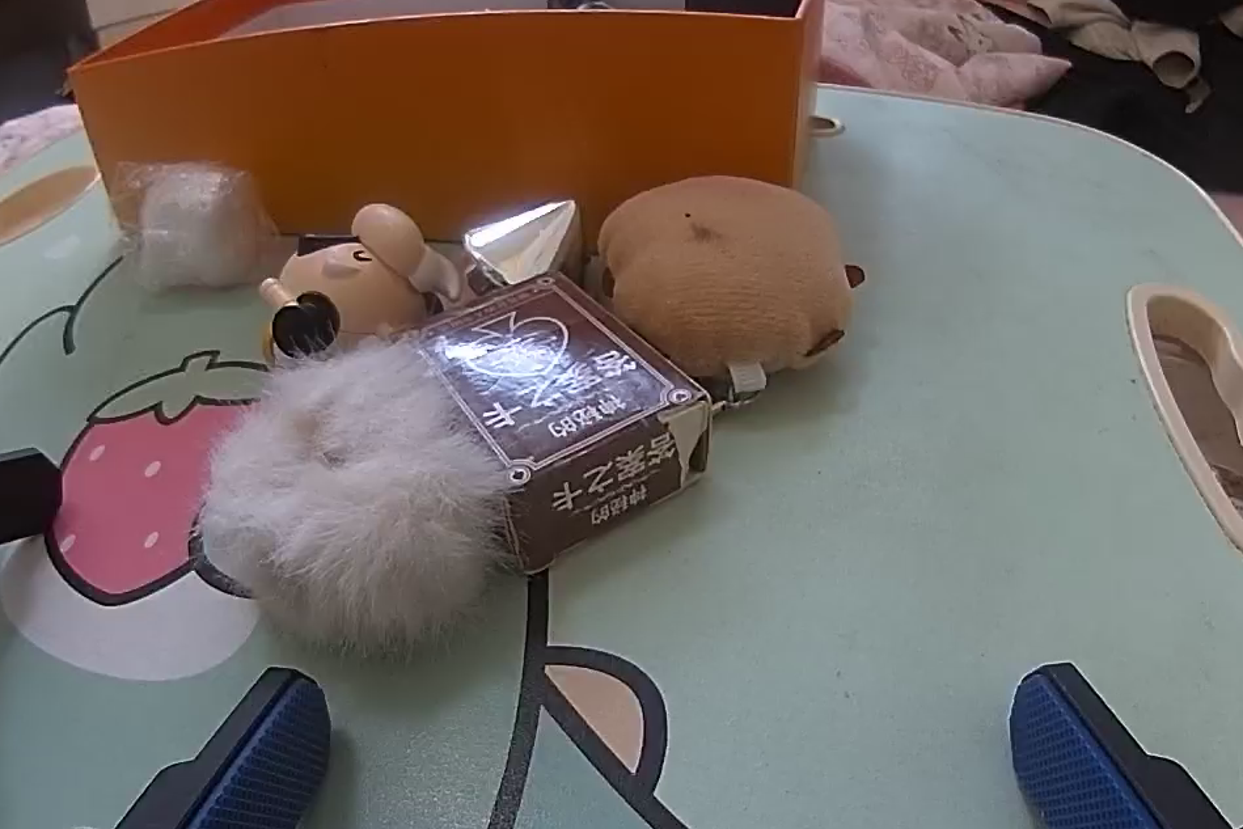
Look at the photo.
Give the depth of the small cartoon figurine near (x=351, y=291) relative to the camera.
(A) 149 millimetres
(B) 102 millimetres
A
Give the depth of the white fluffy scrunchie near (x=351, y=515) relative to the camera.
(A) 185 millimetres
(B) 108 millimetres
B
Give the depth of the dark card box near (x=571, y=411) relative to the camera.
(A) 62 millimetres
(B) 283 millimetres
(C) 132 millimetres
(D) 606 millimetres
C
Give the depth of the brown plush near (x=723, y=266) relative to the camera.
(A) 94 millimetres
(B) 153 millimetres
B
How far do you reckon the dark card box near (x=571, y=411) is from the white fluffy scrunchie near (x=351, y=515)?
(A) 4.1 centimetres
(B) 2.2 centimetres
A
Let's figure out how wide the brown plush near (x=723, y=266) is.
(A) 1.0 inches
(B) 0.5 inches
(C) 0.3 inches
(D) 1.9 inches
D
